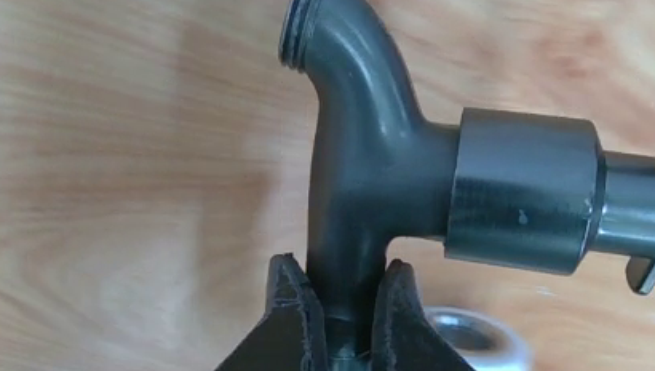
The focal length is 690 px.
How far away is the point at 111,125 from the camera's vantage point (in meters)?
0.161

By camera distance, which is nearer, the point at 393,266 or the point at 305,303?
the point at 305,303

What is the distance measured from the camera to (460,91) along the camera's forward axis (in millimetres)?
198

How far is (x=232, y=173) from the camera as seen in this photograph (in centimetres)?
17.6

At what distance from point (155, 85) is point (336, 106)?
0.059 m

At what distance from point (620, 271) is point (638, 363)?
0.048m

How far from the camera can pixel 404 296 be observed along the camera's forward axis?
120 millimetres

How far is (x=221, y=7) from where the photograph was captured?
16.3cm

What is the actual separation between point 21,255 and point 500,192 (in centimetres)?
10.9

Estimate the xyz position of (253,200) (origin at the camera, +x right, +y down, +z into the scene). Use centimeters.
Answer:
(-1.9, 0.4, 18.1)

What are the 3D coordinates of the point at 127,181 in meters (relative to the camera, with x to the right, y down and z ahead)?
(-0.047, -0.001, 0.166)

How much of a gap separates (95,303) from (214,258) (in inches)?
1.22

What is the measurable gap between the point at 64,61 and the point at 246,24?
4.2 centimetres

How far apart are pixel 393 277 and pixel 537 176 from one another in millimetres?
33

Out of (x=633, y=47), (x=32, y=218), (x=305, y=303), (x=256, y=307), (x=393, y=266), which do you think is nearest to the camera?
(x=305, y=303)

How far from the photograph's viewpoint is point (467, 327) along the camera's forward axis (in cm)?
20.7

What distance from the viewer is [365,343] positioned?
9.8 cm

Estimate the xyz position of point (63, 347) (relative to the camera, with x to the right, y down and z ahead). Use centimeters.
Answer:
(-6.4, 4.0, 17.1)

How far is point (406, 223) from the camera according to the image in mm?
125

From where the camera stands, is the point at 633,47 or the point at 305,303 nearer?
the point at 305,303

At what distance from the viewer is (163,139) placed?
16.6 centimetres

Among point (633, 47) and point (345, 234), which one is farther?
point (633, 47)

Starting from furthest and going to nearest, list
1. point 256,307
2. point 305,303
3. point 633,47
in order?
point 633,47, point 256,307, point 305,303
